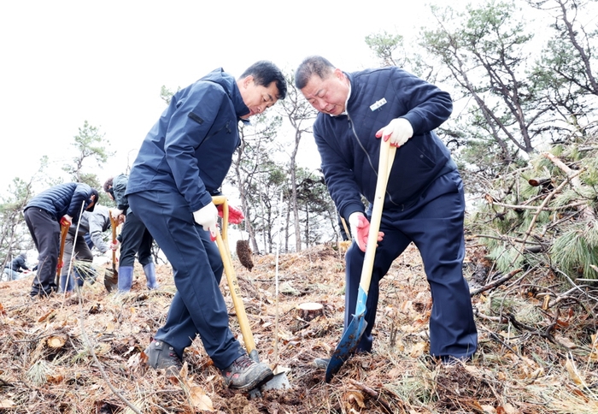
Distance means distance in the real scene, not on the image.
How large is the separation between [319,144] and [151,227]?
124 centimetres

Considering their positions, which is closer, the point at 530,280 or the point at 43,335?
the point at 43,335

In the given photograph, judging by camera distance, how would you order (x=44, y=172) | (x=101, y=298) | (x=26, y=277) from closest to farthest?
(x=101, y=298)
(x=26, y=277)
(x=44, y=172)

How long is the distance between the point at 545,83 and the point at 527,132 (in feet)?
6.97

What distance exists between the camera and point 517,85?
1475 centimetres

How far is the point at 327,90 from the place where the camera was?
101 inches

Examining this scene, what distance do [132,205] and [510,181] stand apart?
4.11 metres

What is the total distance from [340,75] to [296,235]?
1494 cm

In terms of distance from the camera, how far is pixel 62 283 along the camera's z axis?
20.7 ft

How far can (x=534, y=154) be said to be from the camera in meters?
4.59

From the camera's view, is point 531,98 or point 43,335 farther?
point 531,98

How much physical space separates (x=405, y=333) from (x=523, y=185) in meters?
2.30

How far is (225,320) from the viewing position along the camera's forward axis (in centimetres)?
248

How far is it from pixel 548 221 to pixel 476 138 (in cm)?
1252

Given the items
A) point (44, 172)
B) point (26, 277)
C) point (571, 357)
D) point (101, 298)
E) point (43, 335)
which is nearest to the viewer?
point (571, 357)

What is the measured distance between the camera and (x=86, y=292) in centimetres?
604

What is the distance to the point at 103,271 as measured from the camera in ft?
18.2

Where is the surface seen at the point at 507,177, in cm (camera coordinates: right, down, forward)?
(234, -33, 467)

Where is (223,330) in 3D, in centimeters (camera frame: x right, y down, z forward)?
(-44, 73, 245)

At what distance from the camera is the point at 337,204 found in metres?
2.82

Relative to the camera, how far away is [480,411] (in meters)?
1.82

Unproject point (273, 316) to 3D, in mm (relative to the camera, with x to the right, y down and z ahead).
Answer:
(-254, 1106, 4203)

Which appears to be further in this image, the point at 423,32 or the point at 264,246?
the point at 264,246
